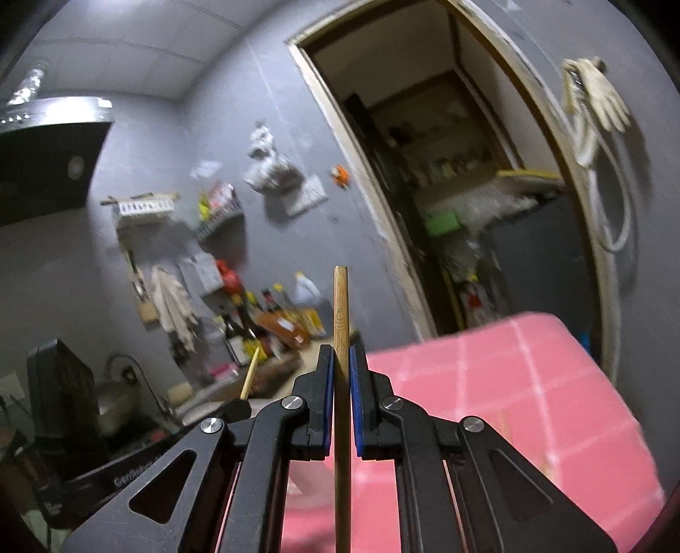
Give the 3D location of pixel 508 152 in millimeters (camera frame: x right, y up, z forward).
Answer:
(1244, 953, 1422)

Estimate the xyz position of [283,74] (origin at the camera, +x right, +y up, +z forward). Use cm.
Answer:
(-22.4, 86.4, 80.5)

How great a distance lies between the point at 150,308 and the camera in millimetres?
777

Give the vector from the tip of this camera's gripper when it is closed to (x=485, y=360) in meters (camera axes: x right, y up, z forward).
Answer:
(0.228, -0.082, 0.218)

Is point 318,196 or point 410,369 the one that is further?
point 318,196

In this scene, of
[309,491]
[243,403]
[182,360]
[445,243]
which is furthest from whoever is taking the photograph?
[445,243]

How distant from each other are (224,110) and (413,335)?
1.290 meters

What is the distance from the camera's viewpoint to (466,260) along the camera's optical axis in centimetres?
183.0

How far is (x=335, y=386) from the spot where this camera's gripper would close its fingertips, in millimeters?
23

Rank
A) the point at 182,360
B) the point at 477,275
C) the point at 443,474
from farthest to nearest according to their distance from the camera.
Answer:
the point at 477,275
the point at 182,360
the point at 443,474

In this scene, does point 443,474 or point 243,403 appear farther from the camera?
point 243,403

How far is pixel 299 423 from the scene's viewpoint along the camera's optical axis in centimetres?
7.4

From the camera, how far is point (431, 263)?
153.2cm

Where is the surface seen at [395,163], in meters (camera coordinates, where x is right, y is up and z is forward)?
(0.435, 0.896, 1.767)

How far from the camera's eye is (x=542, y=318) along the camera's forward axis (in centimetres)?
36.3

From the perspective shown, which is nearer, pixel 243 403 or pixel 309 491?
pixel 243 403

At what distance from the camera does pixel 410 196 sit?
1565mm

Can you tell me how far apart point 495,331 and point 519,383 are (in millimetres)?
165

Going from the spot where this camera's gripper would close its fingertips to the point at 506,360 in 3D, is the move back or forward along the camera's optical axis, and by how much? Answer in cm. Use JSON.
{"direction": "forward", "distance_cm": 18.9}

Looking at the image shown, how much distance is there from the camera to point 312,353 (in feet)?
2.642

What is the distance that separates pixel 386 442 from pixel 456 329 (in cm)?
171.8

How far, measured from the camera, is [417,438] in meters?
0.061

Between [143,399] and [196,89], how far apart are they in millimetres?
1551

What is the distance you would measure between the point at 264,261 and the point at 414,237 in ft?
2.829

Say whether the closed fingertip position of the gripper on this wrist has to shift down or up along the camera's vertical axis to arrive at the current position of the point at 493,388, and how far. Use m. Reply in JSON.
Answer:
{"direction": "down", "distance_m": 0.102}

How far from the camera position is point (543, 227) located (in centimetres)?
86.0

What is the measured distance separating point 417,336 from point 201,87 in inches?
64.95
